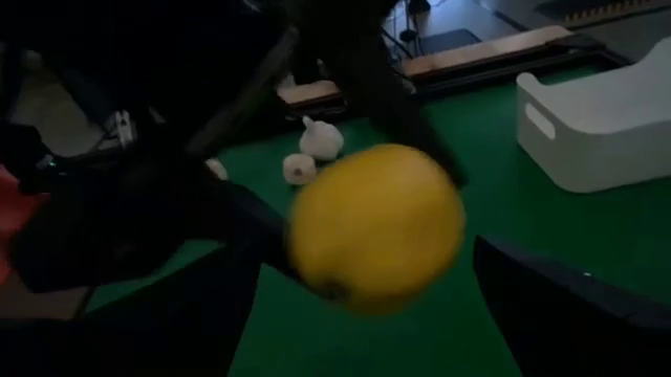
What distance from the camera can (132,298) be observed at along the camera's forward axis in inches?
2.55

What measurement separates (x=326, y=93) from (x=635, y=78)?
1.429 ft

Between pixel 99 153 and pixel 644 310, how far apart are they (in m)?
0.757

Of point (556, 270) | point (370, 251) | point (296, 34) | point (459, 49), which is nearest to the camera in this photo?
point (556, 270)

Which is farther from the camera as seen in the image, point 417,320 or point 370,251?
point 417,320

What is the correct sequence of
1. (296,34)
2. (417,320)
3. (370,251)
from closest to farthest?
(370,251), (296,34), (417,320)

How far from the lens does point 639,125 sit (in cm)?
28.8

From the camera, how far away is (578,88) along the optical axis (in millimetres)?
400

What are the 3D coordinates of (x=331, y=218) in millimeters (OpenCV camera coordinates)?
(-2, 9, 108)

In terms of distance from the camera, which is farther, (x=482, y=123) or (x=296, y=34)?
(x=482, y=123)

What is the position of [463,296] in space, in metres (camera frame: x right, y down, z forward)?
(0.109, 0.092, 0.294)

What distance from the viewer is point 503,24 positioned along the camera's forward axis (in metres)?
2.798

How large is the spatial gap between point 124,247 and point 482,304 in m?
0.267

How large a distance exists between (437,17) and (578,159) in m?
3.465

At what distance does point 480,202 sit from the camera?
0.370 meters

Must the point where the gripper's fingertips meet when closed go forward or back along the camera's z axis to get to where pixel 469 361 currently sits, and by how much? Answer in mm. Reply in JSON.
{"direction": "forward", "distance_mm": 147}

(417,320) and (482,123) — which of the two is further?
(482,123)

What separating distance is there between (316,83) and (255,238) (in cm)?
62.0

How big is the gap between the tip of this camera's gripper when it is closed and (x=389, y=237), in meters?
0.008

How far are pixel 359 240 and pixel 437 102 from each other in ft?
1.601

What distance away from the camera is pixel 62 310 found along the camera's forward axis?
386mm

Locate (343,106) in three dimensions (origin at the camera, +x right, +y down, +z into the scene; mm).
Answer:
(9, -141, 571)

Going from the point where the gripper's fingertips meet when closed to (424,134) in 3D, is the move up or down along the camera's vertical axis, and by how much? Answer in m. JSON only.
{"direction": "up", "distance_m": 0.038}

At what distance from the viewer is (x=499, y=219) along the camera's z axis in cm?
34.8

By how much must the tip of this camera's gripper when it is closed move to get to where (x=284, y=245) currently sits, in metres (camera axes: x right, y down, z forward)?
(-0.029, 0.000, 0.009)

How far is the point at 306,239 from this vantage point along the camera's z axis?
11.0 cm

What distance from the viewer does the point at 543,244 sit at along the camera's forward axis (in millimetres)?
315
